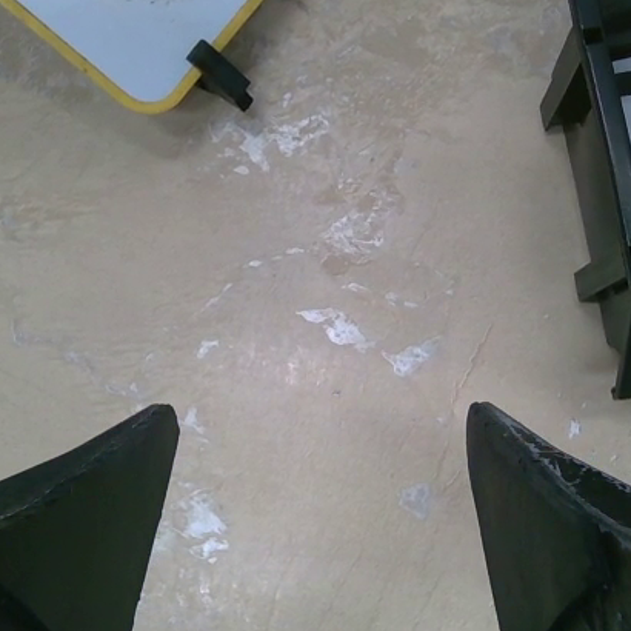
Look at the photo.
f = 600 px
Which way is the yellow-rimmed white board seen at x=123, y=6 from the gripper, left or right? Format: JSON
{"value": "left"}
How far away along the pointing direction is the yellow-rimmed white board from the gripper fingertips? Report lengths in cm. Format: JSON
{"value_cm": 22.4}
